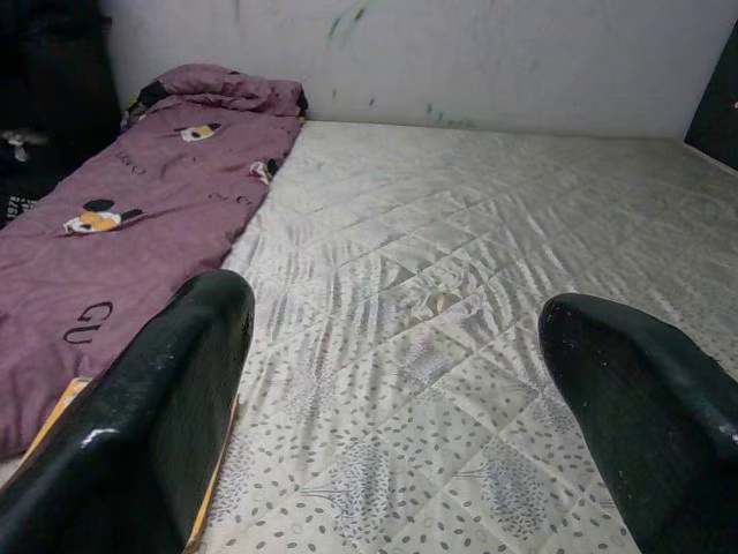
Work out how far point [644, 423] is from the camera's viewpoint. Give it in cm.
7.0 cm
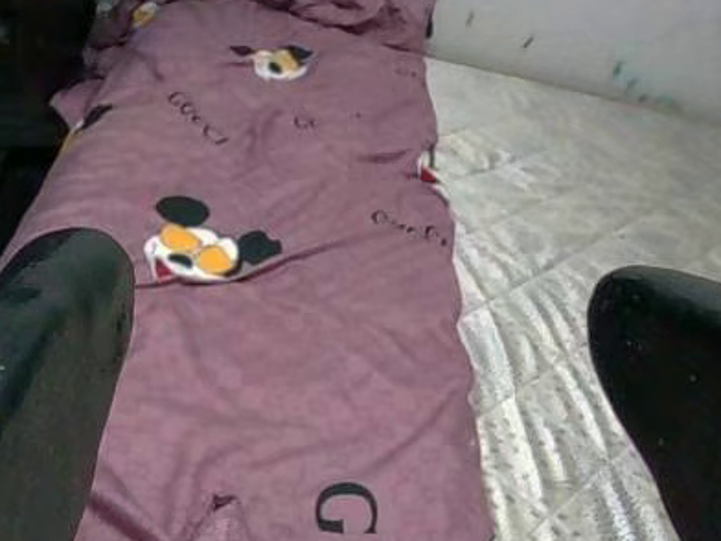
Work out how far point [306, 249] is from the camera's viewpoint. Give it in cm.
73.1 cm
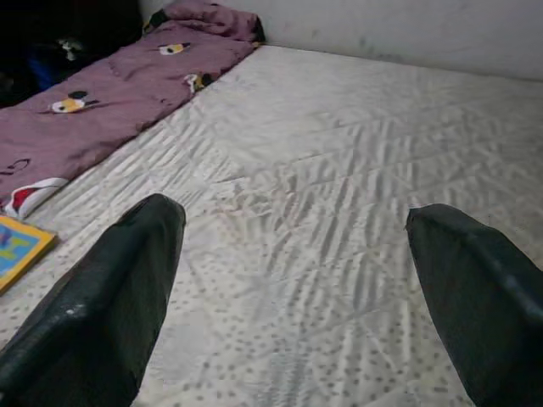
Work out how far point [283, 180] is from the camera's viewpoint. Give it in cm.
73.4 cm
